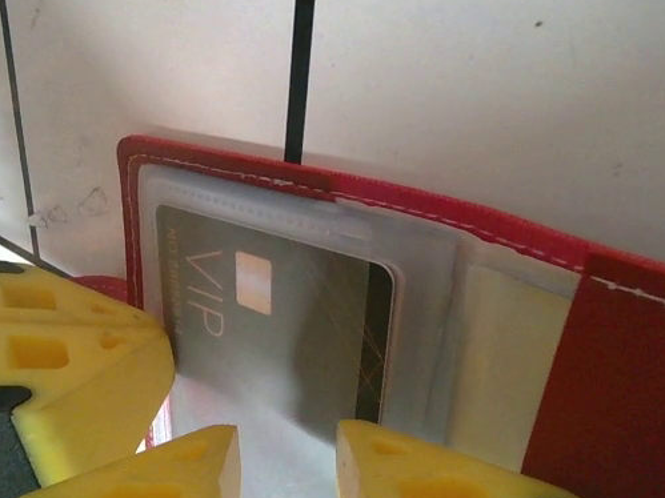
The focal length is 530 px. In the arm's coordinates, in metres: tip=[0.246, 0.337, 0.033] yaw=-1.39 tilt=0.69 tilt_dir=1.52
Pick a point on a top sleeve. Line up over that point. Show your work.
Top sleeve: at (289, 332)
Where the gripper would land: (323, 419)
Gap right in the picture ≈ -0.007 m
Gap up in the picture ≈ 0.017 m
Picture right, in the arm's axes = (cos(yaw), sin(yaw)) = (cos(-1.39), sin(-1.39)) = (0.180, -0.984)
Picture up, in the arm's axes = (-sin(yaw), cos(yaw)) = (0.984, 0.180)
Move = gap right × picture right + gap up × picture up = -0.007 × (0.180, -0.984) + 0.017 × (0.984, 0.180) = (0.015, 0.010) m
New position = tip + move = (0.246, 0.337) + (0.015, 0.010) = (0.261, 0.347) m
Distance to move = √(0.015² + 0.010²) = 0.018 m
Lined up before the move (within 0.02 m)? 0.018 < 0.02, so yes
